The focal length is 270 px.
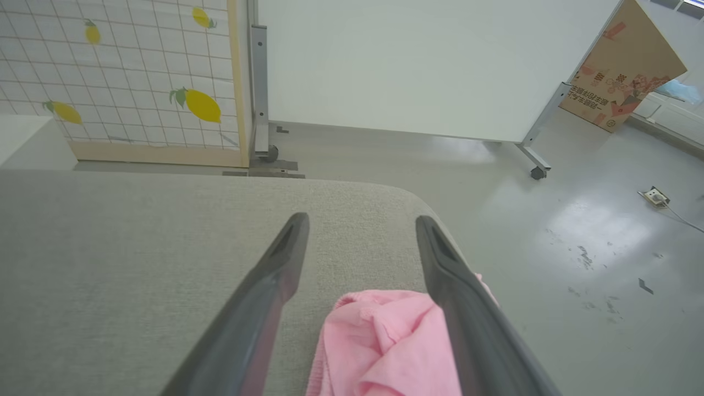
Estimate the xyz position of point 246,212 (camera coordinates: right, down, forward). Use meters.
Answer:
(-0.114, 0.018, 0.292)

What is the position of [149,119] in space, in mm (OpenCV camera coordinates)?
(-534, -201, 703)

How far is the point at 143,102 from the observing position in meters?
0.672

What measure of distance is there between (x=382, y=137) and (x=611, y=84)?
4.901ft

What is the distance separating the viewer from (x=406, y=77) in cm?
88.9

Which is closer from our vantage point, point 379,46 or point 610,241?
point 379,46

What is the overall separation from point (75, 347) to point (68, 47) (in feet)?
2.393

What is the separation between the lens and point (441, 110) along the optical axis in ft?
3.281

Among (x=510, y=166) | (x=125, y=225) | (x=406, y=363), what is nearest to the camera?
(x=406, y=363)

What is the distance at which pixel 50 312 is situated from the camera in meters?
0.181

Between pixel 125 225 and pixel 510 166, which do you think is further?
pixel 510 166

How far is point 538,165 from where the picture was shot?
115.9 centimetres

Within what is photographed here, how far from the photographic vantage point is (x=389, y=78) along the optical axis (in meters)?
0.882

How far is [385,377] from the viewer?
157mm

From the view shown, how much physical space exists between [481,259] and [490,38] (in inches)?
26.87

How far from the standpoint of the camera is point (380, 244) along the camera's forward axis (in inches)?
11.94

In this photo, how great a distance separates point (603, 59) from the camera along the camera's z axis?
1.527 metres

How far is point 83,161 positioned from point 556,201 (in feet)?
5.394

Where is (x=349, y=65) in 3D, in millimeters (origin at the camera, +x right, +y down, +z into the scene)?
(-10, -400, 831)

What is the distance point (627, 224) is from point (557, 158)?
1.426 ft

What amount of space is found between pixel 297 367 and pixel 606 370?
820 mm

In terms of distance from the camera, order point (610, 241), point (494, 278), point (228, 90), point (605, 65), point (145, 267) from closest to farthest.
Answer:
point (145, 267) < point (228, 90) < point (494, 278) < point (610, 241) < point (605, 65)

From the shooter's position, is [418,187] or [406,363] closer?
[406,363]
